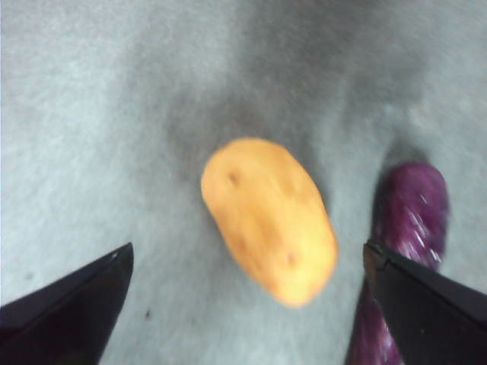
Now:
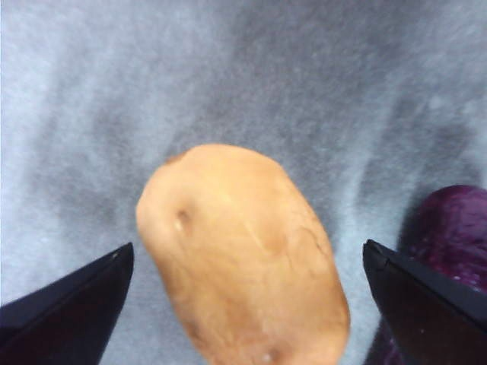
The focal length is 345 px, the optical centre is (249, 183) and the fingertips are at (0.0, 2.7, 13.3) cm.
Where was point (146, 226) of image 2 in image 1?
[210, 187]
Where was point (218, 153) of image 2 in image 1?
[250, 143]
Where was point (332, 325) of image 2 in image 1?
[325, 243]
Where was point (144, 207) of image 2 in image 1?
[207, 177]
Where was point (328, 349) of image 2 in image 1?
[324, 258]
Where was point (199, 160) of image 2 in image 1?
[239, 147]
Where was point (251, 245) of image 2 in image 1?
[274, 190]
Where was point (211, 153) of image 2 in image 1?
[246, 144]
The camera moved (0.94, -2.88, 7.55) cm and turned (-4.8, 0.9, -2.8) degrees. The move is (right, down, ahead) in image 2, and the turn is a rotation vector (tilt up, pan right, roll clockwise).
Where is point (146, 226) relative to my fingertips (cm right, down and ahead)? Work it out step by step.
Match in image 1: (210, 187)
Lens distortion: small
With the camera's turn undone = (210, 187) rotated by (4.8, -0.9, 2.8) degrees = (205, 156)
Disparity in y = 156 - 226 = -70 px
Pixels from centre = 156 - 183 = -27 px
Depth = (focal length * move down - pixels from centre * move ahead) / disparity = (345 * (-2.88) - (-27) * 7.55) / (-70) = (-993.6 - (-203.85)) / (-70) = -789.75 / (-70) = 11.3 cm
Right of the camera = (x - centre x) * depth / focal length = (146 - 249) * 11.3 / 345 = -3.4 cm
Down from the camera = (y - centre y) * depth / focal length = (226 - 183) * 11.3 / 345 = 1.4 cm
Offset = (right, down, depth) - fingertips = (-3.4, 1.4, 11.3) - (0.0, 2.7, 13.3) = (-3.4, -1.3, -2.0) cm
Would closing now pinch that exact spot? no
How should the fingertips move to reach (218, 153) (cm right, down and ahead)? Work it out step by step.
Match in image 1: (250, 143)
Lens distortion: small
With the camera's turn undone = (250, 143) rotated by (4.8, -0.9, 2.8) degrees = (247, 113)
Disparity in y = 113 - 153 = -40 px
Pixels from centre = 113 - 183 = -70 px
Depth = (focal length * move down - pixels from centre * move ahead) / disparity = (345 * (-2.88) - (-70) * 7.55) / (-40) = (-993.6 - (-528.5)) / (-40) = -465.1 / (-40) = 11.6 cm
Right of the camera = (x - centre x) * depth / focal length = (218 - 249) * 11.6 / 345 = -1.0 cm
Down from the camera = (y - centre y) * depth / focal length = (153 - 183) * 11.6 / 345 = -1.0 cm
Offset = (right, down, depth) - fingertips = (-1.0, -1.0, 11.6) - (0.0, 2.7, 13.3) = (-1.0, -3.7, -1.7) cm
Would closing now pinch that exact spot? no
